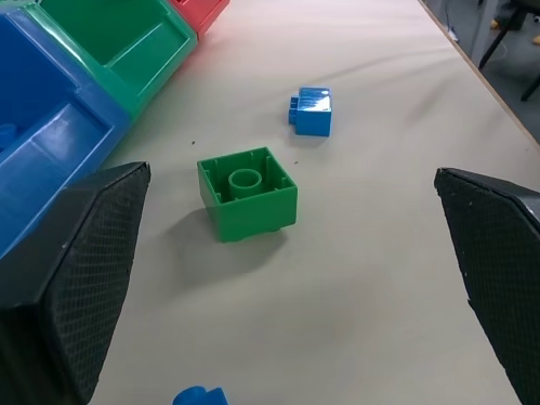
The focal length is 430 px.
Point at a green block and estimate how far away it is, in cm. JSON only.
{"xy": [248, 192], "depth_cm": 16.9}
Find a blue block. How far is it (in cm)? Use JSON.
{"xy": [311, 107], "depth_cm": 24.1}
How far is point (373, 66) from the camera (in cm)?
32.2
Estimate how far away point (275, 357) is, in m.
0.129
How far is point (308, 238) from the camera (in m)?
0.173
